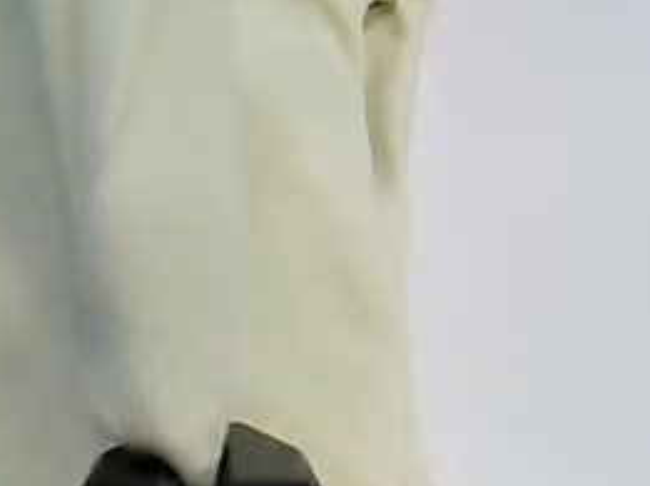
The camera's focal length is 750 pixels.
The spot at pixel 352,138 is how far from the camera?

19.7 cm.

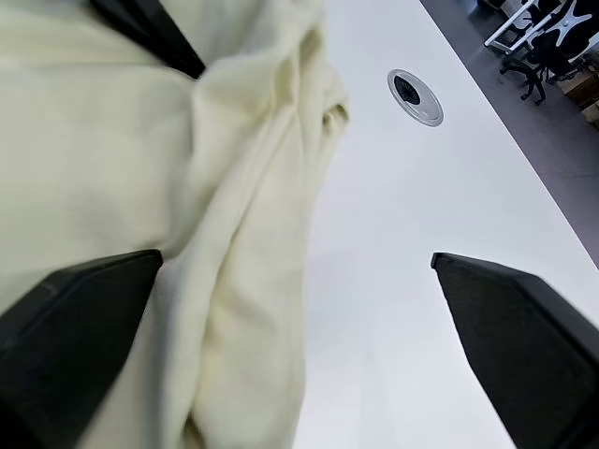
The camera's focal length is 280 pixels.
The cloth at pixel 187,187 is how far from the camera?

9.9 cm.

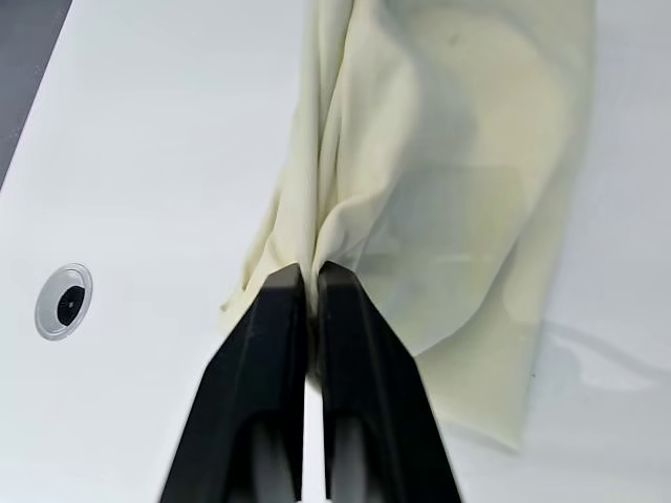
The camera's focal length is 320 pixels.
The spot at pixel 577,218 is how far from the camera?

15.6 cm.

